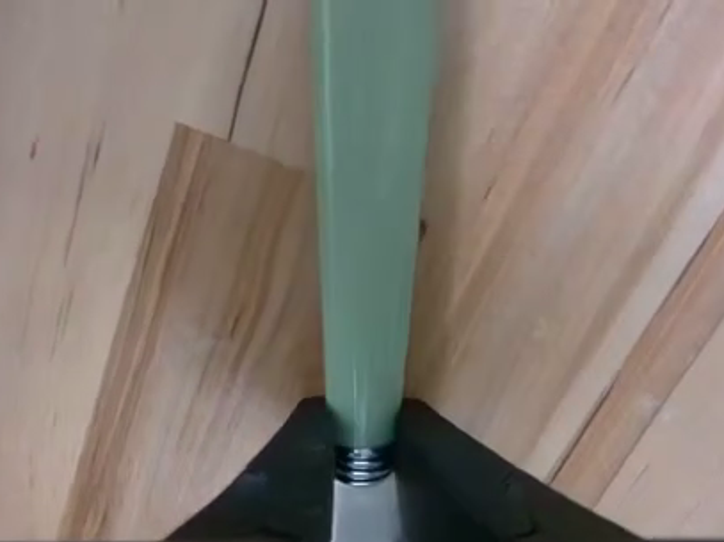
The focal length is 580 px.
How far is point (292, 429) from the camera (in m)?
0.09
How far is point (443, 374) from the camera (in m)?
0.09
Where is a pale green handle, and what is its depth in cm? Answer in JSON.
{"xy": [376, 34], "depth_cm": 7.1}
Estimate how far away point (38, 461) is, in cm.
10.2
